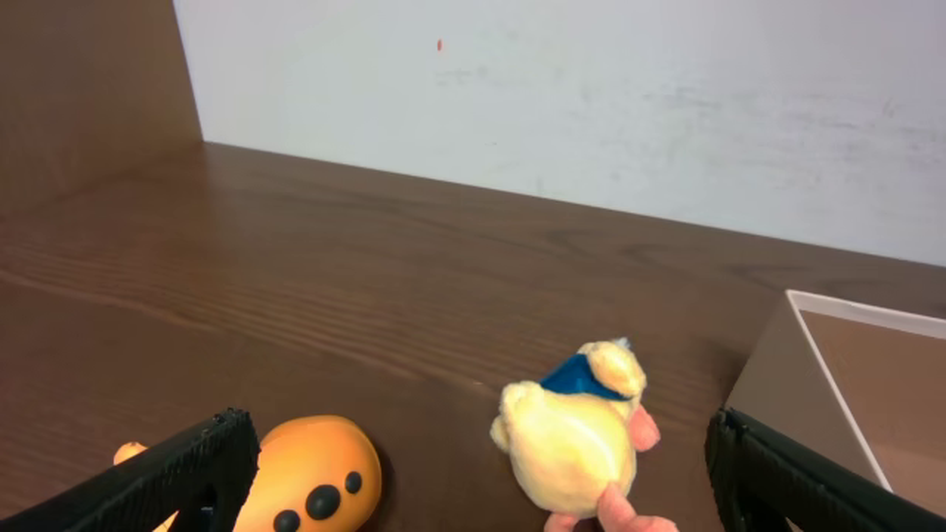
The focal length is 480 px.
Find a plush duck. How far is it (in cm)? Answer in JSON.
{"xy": [559, 426], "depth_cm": 23.6}
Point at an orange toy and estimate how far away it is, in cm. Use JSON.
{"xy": [317, 482], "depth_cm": 19.7}
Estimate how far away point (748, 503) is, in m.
0.08
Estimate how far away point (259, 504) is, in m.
0.19
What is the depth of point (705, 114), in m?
0.51
